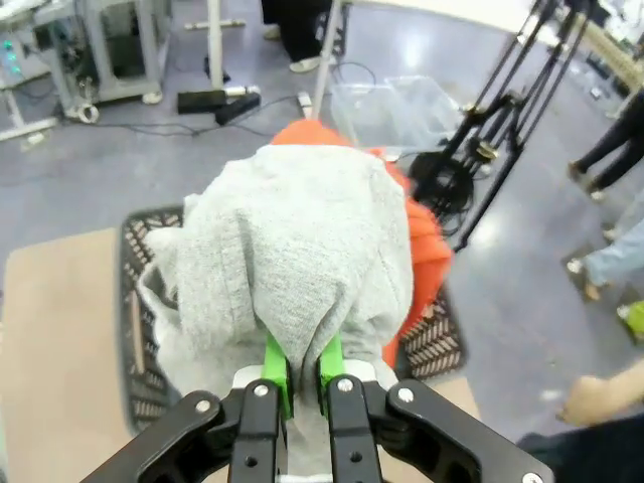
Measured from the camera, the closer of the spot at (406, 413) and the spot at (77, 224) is the spot at (406, 413).
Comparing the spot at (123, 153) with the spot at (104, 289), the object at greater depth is the spot at (123, 153).
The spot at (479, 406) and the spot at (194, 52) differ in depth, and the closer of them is the spot at (479, 406).
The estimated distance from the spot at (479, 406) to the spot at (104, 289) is 1.37 m.
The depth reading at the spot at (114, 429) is 0.33 m.
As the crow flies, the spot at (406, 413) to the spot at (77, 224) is 1.71 m.
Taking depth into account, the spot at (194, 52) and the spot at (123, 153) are 1.02 m apart.
